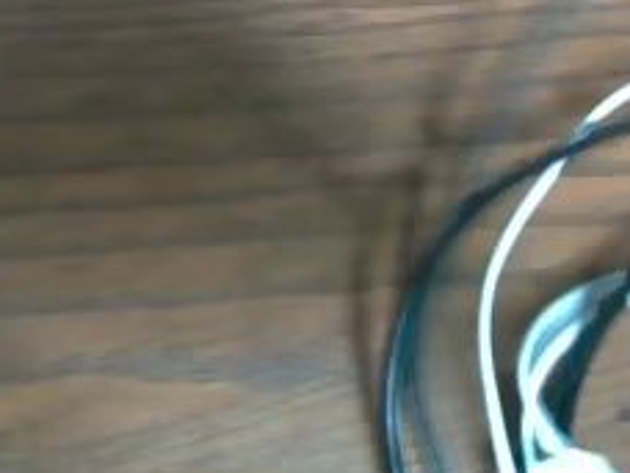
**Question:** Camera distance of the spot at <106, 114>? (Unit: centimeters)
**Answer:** 22.1 cm

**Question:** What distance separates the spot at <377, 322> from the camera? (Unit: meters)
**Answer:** 0.223 m

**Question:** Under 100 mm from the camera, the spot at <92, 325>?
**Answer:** no

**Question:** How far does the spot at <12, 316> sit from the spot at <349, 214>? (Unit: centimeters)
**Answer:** 8.3 cm

